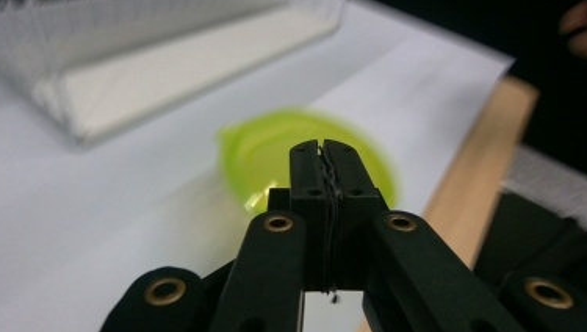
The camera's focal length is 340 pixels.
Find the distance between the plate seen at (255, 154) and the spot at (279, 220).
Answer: It's about 5.3 inches.
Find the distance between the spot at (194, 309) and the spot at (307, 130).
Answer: It's about 7.3 inches.
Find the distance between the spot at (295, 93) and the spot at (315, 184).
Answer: It's about 11.7 inches.
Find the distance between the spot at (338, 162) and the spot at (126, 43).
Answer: It's about 13.5 inches.
